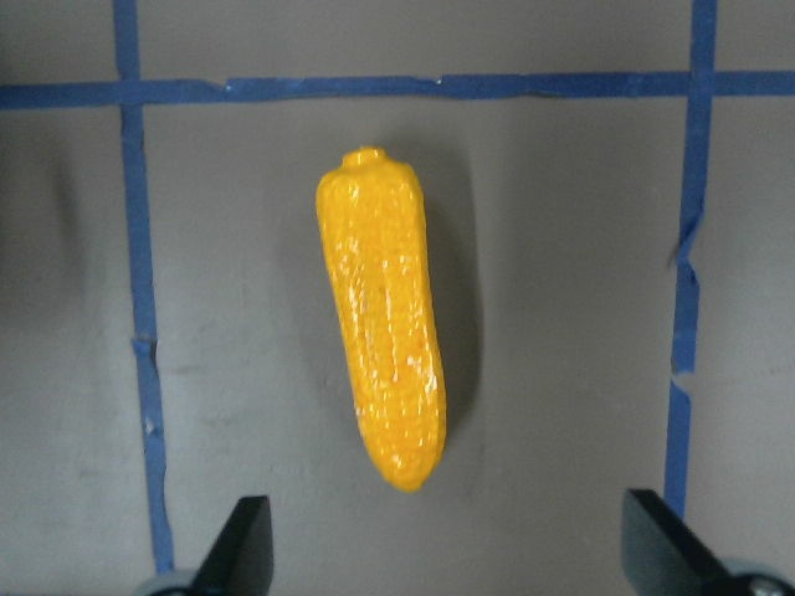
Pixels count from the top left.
Q1. Can you tell how far the corn at pixel 370,211 is from the camera, in cm? Number only.
A1. 20.9

Q2. am I lined up on the corn at pixel 370,211 to within 4 cm
Write 1 for yes and 0 for no.
A2. 0

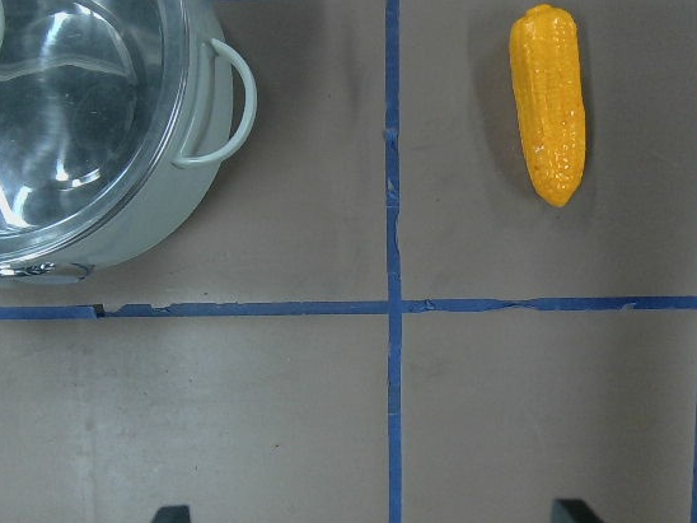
Q3. Can you tell how far the corn at pixel 545,60 is from the camera, in cm? Number only.
A3. 40.2

